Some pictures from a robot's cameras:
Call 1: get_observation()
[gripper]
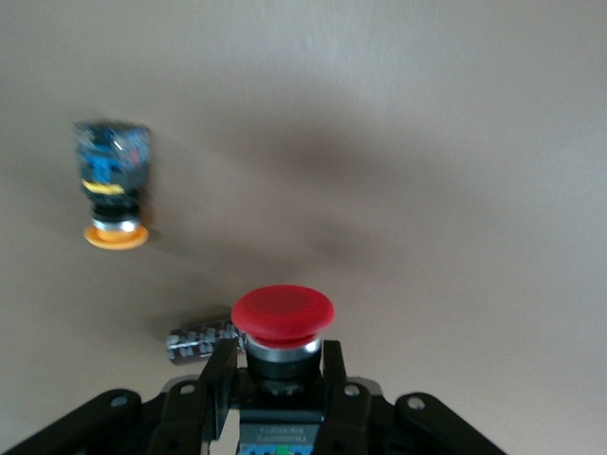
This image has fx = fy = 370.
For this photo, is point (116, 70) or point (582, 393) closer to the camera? point (116, 70)
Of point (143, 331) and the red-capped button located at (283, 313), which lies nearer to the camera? red-capped button located at (283, 313)
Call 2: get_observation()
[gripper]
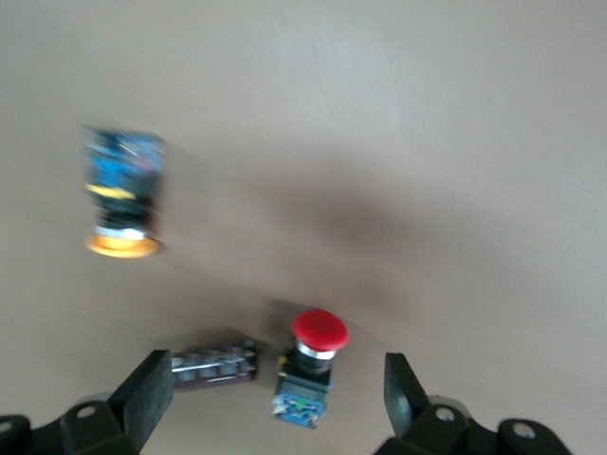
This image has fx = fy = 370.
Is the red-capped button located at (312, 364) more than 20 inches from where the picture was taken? no
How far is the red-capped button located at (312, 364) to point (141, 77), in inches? 9
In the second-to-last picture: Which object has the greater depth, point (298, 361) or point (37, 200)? point (37, 200)
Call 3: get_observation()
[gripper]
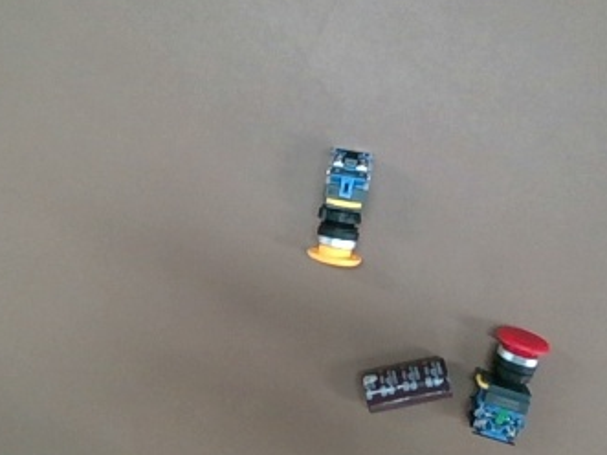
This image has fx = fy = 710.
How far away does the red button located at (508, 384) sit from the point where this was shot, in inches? 20
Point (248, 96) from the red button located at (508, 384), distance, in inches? 11
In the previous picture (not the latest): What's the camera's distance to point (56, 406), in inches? 12
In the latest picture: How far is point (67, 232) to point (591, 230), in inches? 15
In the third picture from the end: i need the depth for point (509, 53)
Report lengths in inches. 9
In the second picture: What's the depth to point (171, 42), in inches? 9
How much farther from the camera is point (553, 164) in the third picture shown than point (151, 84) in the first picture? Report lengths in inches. 11
